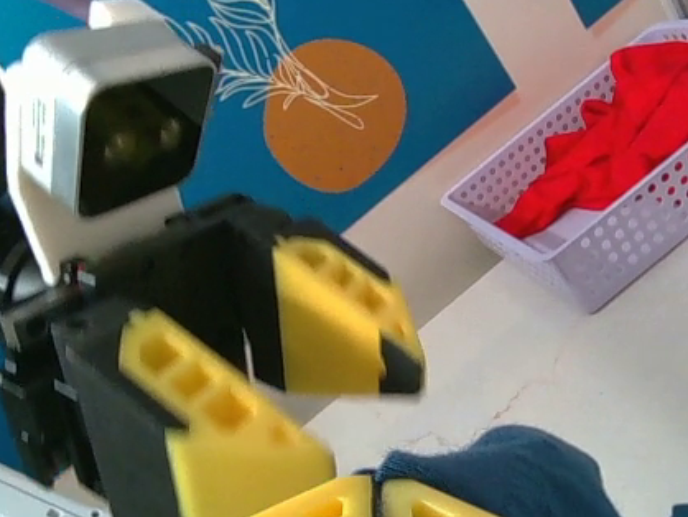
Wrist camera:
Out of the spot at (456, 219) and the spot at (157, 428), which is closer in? the spot at (157, 428)
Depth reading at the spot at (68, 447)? about 18.6 centimetres
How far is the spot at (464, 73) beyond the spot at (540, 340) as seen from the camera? about 14.1 centimetres
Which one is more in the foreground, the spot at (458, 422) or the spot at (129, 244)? the spot at (129, 244)
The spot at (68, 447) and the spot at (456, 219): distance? about 63.7 centimetres
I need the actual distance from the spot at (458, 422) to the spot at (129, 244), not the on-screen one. about 43.7 centimetres
